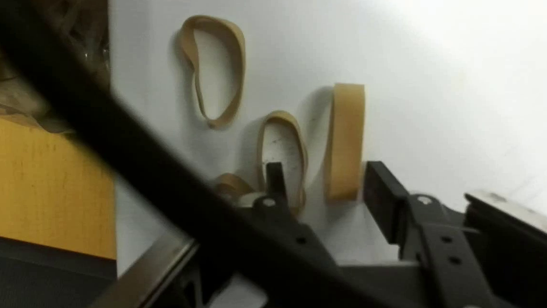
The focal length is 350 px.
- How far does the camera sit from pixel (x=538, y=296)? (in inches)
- 4.5 inches
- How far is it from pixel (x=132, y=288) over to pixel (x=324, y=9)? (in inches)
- 5.1 inches
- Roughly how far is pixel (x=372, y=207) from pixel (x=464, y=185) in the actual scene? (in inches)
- 1.8 inches
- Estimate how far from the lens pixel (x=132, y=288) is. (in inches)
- 3.3 inches
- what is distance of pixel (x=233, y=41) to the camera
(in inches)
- 6.3 inches
